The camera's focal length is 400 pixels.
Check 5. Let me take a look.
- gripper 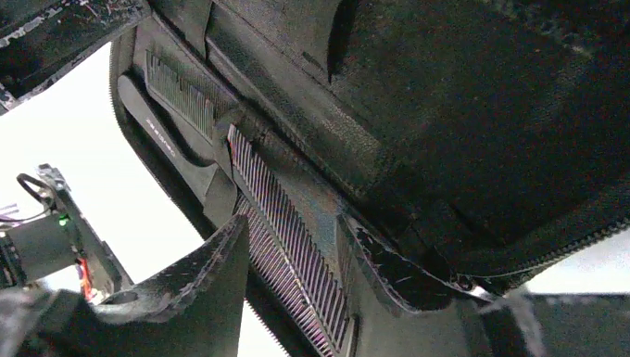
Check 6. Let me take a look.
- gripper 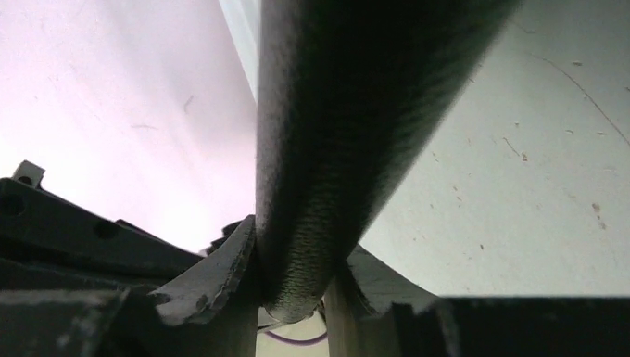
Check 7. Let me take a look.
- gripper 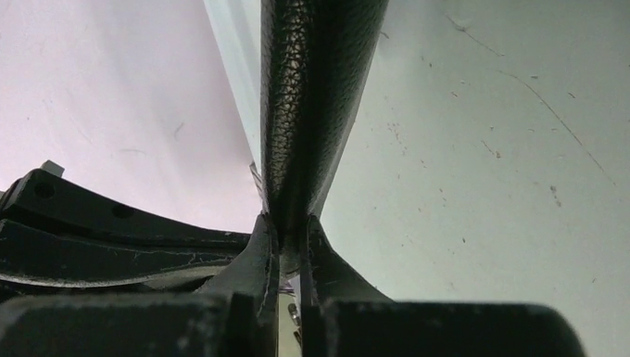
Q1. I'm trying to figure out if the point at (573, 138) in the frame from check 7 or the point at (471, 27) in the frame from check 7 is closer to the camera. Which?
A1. The point at (573, 138) in the frame from check 7.

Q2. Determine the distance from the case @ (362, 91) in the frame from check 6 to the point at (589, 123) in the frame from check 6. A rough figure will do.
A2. 86 mm.

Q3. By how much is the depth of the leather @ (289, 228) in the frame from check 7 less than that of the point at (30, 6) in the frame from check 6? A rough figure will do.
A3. 484 mm.

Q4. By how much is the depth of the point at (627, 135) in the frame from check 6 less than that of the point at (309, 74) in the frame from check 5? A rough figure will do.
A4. 41 mm.

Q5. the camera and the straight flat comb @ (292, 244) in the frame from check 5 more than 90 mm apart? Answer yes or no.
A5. Yes.

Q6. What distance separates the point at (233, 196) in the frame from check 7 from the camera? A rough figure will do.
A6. 848 mm.

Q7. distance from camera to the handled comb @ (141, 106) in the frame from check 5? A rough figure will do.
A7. 211 mm.

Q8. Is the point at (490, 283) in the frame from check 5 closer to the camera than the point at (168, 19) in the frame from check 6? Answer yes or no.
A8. Yes.

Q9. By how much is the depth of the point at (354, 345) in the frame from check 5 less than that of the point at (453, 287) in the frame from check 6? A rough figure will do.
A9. 117 mm.

